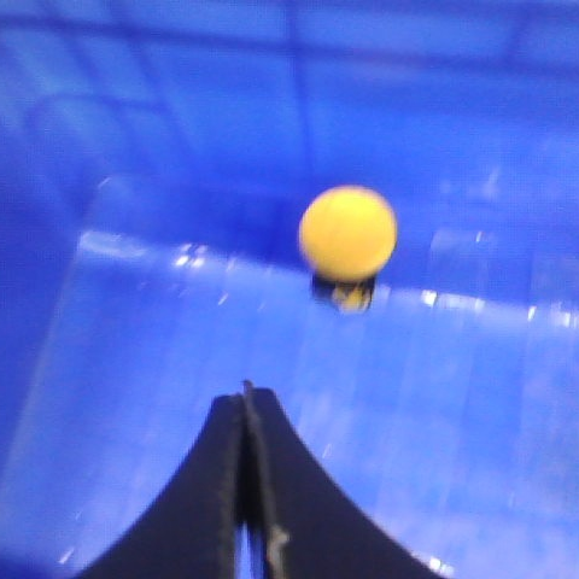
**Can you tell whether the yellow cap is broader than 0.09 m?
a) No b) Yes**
a

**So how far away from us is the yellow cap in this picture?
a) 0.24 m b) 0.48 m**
a

